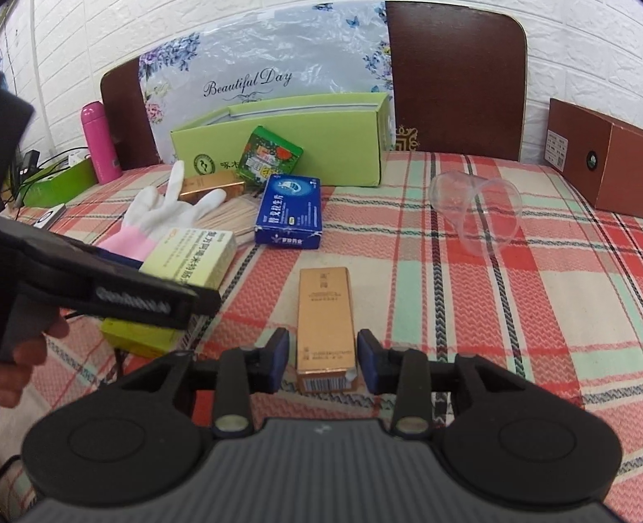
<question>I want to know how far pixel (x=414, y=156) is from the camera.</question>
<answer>Around 0.405 m.</answer>
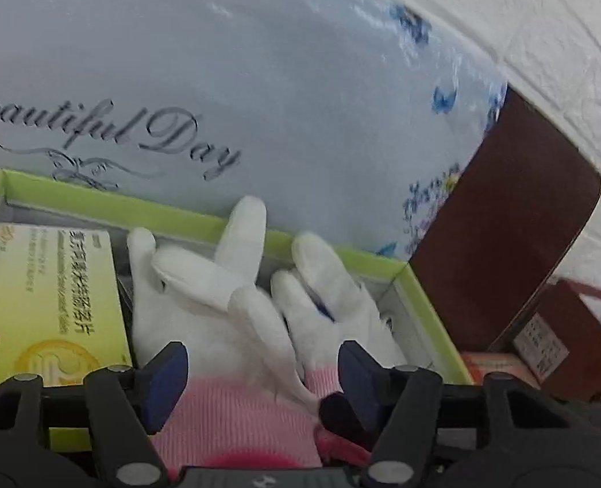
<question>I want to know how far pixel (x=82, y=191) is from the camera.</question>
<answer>Around 0.207 m.</answer>
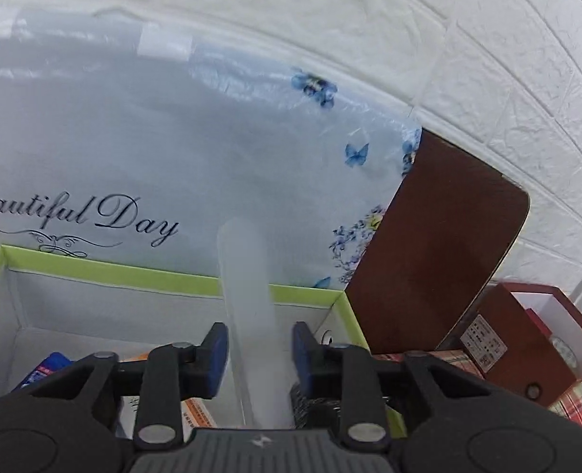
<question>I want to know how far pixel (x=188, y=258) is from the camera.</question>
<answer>Around 0.242 m.</answer>
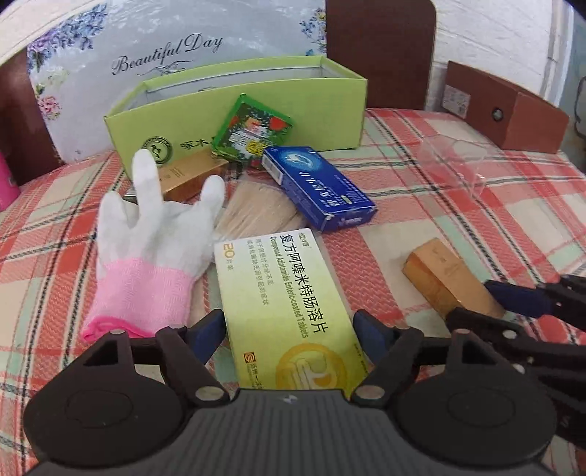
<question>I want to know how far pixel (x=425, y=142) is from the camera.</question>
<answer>Around 0.317 m.</answer>
